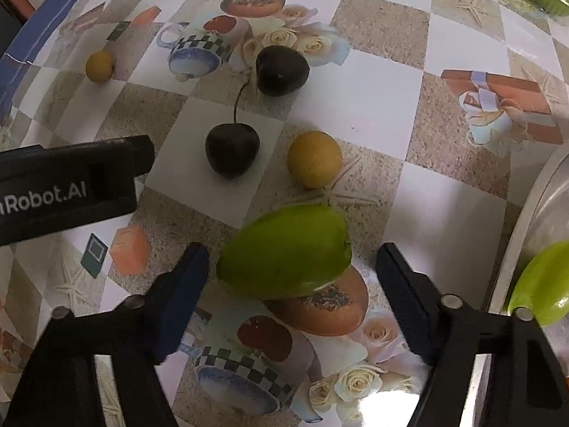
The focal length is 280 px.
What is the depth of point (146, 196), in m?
0.145
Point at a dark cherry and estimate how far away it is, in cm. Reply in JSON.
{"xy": [282, 69], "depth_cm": 13.2}
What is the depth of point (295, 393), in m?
0.103
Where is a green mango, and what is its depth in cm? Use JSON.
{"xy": [292, 251], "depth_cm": 9.7}
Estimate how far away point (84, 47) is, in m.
0.203
